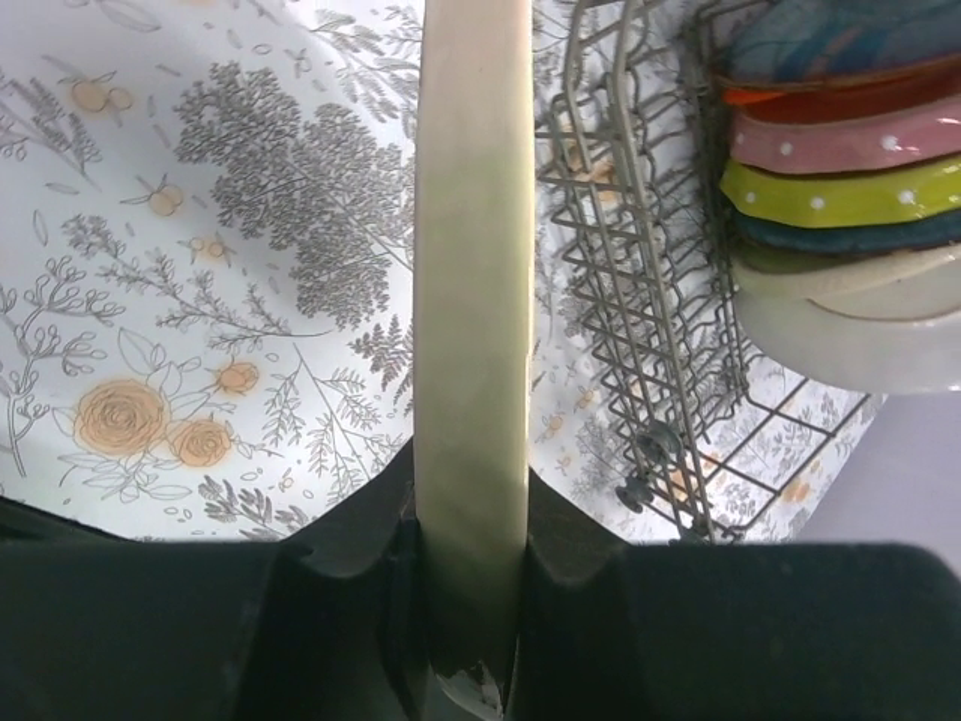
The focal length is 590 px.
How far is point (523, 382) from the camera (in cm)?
8.1
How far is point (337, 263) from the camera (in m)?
0.32
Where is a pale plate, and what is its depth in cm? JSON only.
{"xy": [868, 356], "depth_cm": 41.6}
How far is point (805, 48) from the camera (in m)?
0.36
